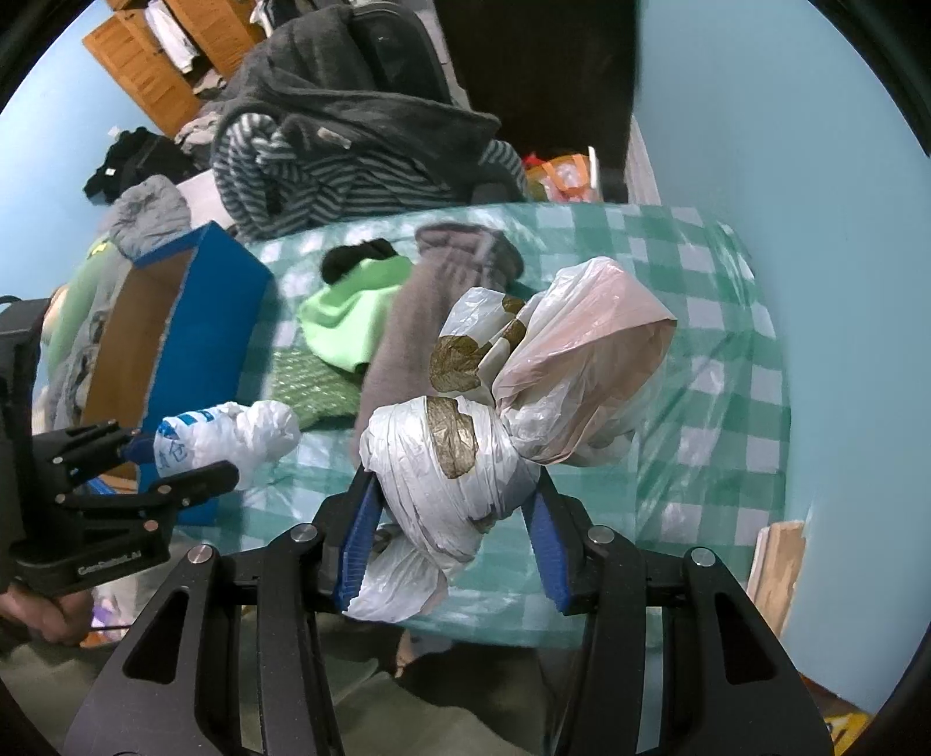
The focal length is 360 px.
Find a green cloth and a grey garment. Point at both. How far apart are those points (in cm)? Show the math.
Green cloth: pixel (341, 321), depth ≈ 29.6 cm
Grey garment: pixel (460, 256), depth ≈ 25.7 cm
Difference in the image plane ≈ 11.0 cm
Depth difference = 29.6 − 25.7 = 3.9 cm
Total distance = √(difference in the image plane² + depth difference²) = √(11.0² + 3.9²) = 11.7 cm
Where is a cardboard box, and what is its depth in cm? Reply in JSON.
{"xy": [176, 337], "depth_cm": 26.0}
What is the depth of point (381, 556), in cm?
10.4
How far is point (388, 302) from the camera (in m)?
0.281
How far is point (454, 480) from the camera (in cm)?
9.4
